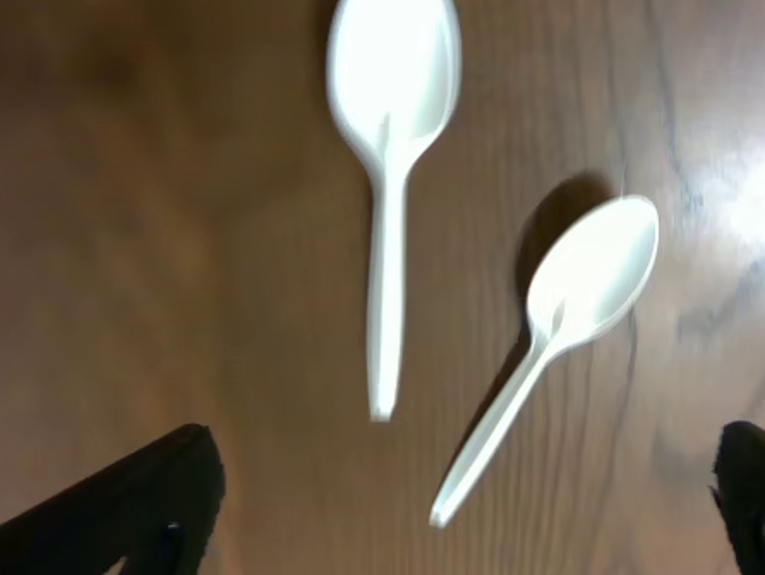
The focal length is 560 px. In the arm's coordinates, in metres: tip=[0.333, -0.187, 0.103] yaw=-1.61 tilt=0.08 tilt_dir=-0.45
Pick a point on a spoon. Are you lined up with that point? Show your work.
Spoon: pixel (590, 277)
Going straight down, the gripper lands at: (449, 253)
Error right in the image ≈ 0.051 m
Error up in the image ≈ -0.009 m
Image right, in the arm's axes = (cos(yaw), sin(yaw)) = (cos(-1.61), sin(-1.61)) = (-0.039, -0.999)
Image up, in the arm's axes = (-sin(yaw), cos(yaw)) = (0.999, -0.039)
Move = error right * image right + error up * image up = 0.051 * (-0.039, -0.999) + (-0.009) * (0.999, -0.039) = (-0.011, -0.051) m
Target = tip + move = (0.333, -0.187) + (-0.011, -0.051) = (0.322, -0.238) m
Length of the move = sqrt((-0.011)^2 + (-0.051)^2) = 0.052 m
Lined up (within 0.02 m)? 0.052 >= 0.02, so no
